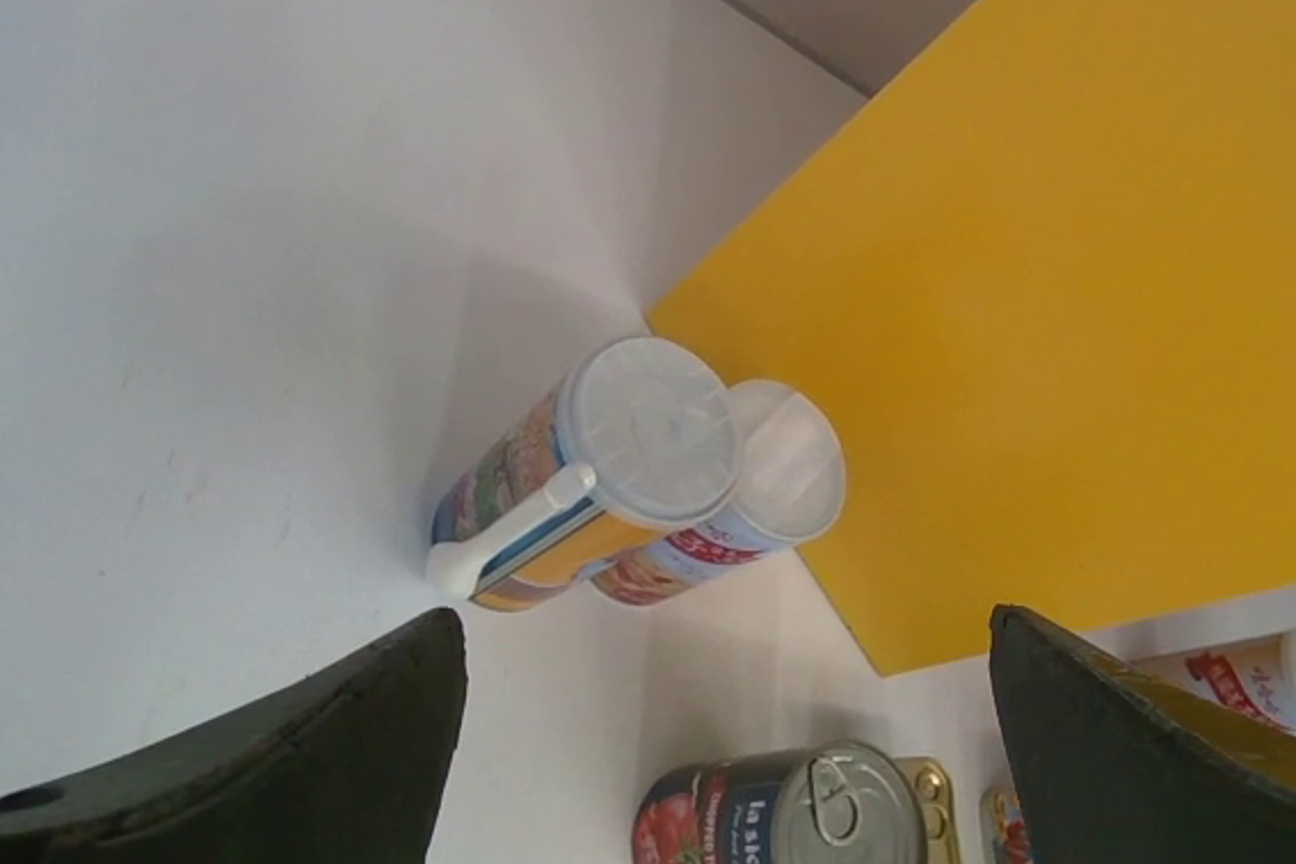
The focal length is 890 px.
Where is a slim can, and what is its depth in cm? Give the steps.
Location: (627, 453)
Edges: (538, 404), (615, 554)
Size in pixels = √((615 - 538)² + (554 - 404)²) = 169 px
Real size ≈ 5.7 cm
Distance = focal length · real size / size in pixels = 890 · 5.7 / 169 = 30.0 cm
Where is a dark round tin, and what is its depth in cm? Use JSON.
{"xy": [785, 846], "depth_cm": 31.3}
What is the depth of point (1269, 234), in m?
0.279
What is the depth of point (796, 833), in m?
0.317
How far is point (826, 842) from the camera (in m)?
0.323
